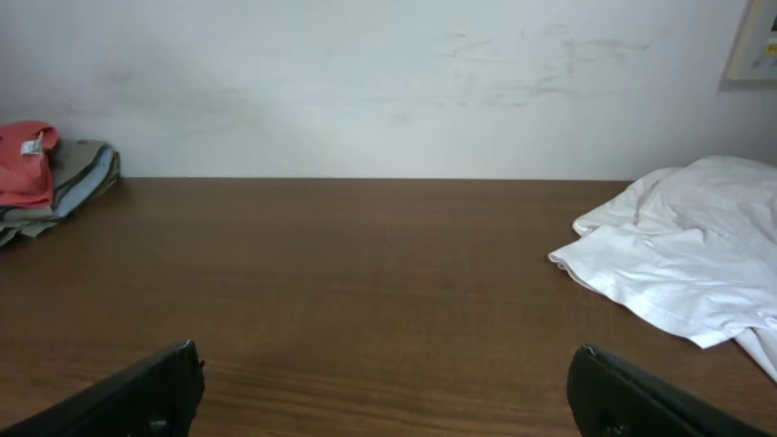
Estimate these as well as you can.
(1) How far in the gripper's pointing direction does the white garment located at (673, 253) lie beyond the fingertips in centimetres?
Solution: 27.9
(2) Tell me the sideways distance I'd have to cover to line up with the white garment. Measure in centimetres. Use signs: + is right.
Solution: 29.4
